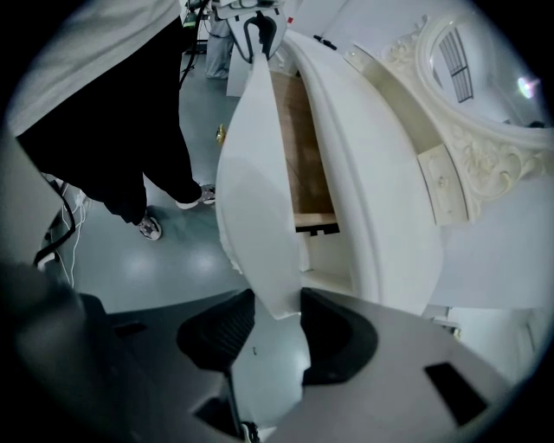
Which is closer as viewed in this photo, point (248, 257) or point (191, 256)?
point (248, 257)

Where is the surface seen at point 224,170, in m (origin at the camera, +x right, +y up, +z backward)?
(-0.040, 0.040, -0.088)

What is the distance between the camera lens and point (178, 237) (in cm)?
66.2

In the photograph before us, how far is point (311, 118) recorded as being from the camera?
0.275 m

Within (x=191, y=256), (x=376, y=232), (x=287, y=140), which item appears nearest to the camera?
(x=376, y=232)

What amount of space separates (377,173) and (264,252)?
0.113 meters

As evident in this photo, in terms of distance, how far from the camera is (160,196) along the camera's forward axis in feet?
2.138

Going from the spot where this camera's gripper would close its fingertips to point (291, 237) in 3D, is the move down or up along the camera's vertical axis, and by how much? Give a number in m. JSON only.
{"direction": "up", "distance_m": 0.043}

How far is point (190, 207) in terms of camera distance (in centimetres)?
67.6

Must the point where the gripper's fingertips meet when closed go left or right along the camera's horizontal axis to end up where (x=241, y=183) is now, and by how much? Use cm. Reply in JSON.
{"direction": "left", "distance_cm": 2.0}

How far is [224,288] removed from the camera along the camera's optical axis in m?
0.707

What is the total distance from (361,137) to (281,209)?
3.95 inches

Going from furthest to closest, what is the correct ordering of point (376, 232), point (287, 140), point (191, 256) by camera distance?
point (191, 256) → point (287, 140) → point (376, 232)

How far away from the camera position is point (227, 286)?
2.341 feet

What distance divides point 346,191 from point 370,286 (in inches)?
2.83

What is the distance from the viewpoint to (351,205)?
83 millimetres

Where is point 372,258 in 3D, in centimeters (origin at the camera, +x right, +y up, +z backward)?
(6.5, -2.4, -7.7)

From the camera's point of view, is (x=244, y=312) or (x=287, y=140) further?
(x=287, y=140)

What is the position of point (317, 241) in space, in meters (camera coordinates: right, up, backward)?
(0.066, -0.031, -0.217)

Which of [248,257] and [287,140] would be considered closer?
[248,257]

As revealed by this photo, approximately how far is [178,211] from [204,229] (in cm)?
20.4

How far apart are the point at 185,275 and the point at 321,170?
85.4 cm

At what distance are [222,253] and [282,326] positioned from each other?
0.602 m

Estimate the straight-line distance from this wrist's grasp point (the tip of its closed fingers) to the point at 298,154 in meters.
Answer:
0.238

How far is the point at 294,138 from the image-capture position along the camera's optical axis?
24.6 cm

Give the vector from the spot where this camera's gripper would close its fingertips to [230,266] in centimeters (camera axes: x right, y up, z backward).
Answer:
(-28.5, -20.7, -63.6)

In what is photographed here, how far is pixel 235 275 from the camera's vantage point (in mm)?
742
